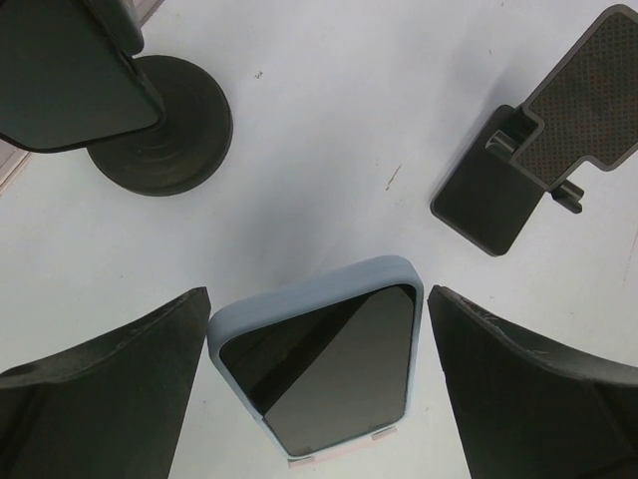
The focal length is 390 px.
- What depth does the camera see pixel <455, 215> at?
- About 30.5 centimetres.
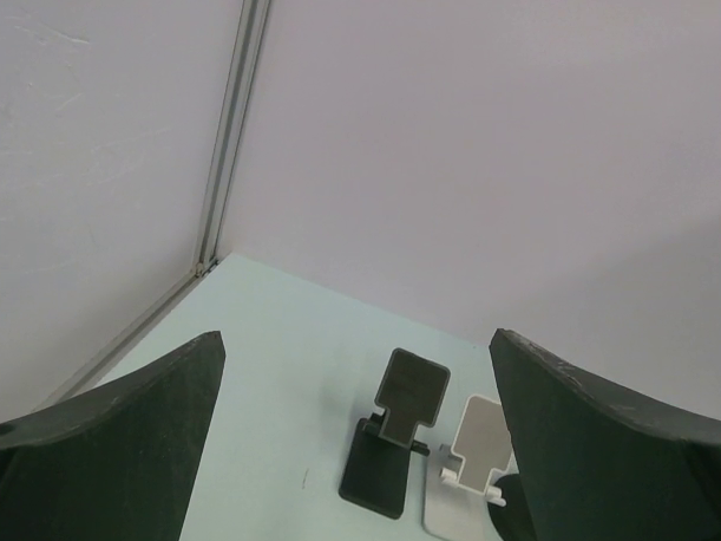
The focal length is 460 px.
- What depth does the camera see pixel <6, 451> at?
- About 5.9 centimetres.
